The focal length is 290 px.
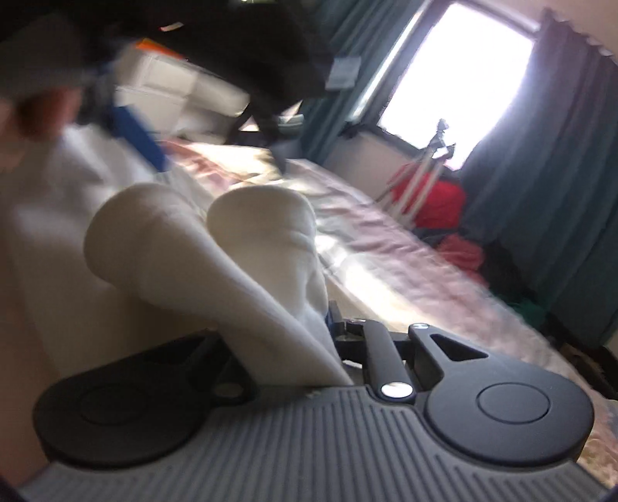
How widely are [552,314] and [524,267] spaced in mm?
385

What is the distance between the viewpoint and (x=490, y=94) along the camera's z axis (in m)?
1.39

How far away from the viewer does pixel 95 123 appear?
132 millimetres

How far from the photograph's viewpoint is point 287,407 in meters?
0.05

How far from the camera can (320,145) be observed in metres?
1.82

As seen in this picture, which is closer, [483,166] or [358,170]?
[483,166]

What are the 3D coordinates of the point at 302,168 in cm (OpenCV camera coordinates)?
(-2.9, -16.4, 59.9)

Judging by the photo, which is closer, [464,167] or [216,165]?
[216,165]

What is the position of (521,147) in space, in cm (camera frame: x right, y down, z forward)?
(116.5, -55.3, 125.5)

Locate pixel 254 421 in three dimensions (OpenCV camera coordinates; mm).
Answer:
(-12, 35, 48)

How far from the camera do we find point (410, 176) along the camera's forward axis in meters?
1.28

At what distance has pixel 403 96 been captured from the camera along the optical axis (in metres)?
1.67

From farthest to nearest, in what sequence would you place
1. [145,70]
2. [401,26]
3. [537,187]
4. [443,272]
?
[401,26], [537,187], [145,70], [443,272]

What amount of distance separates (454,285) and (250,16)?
54.3 centimetres

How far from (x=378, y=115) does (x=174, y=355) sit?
200.1cm

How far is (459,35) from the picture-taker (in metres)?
1.42

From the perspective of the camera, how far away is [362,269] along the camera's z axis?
14.72 inches

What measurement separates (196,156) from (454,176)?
144.4 centimetres

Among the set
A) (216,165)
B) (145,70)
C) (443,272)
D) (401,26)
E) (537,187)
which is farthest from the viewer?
(401,26)

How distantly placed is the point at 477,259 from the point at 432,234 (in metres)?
0.27

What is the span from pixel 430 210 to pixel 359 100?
0.92 metres

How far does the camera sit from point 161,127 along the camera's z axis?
3.550ft

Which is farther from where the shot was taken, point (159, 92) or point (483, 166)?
point (483, 166)
